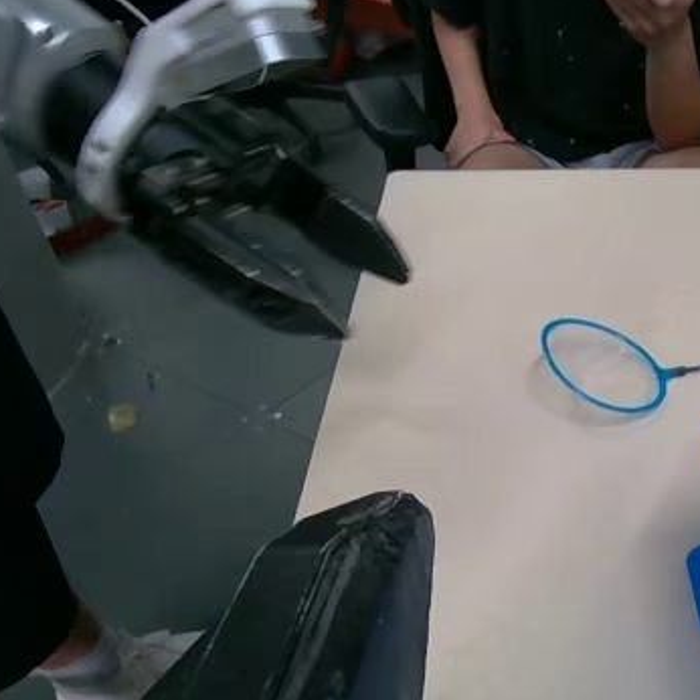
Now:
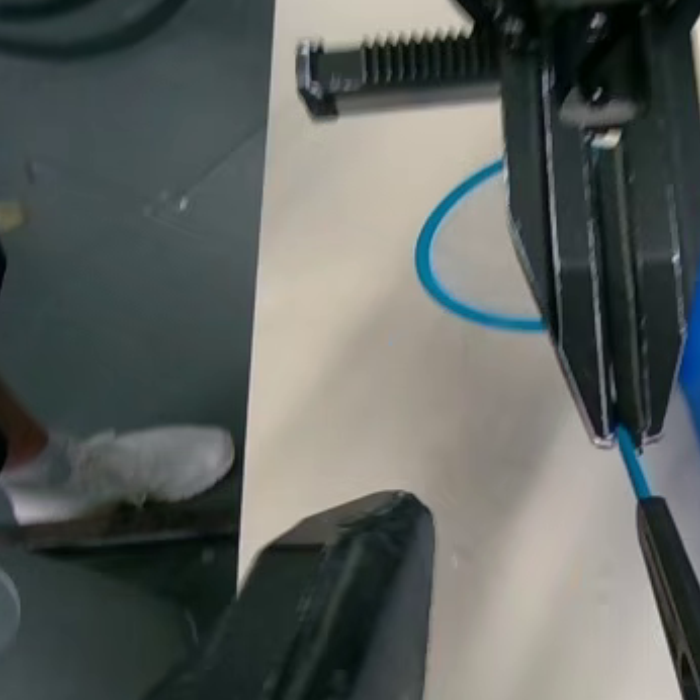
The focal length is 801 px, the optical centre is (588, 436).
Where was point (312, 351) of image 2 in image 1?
hidden
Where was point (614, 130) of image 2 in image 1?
moved
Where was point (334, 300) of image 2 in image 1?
hidden
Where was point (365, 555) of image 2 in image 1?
on the gripper
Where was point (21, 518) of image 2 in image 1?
out of view
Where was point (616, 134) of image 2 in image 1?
moved
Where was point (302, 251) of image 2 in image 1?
[350, 477]
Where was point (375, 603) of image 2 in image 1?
on the gripper
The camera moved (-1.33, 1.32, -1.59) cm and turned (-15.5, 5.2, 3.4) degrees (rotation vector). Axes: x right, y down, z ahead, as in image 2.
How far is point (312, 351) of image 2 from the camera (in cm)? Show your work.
Match in image 1: hidden, so can't triangulate
Depth by eye ≈ 33.9 cm
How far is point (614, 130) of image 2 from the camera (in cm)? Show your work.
Match in image 1: it moved, so can't triangulate
Depth by eye ≈ 13.7 cm
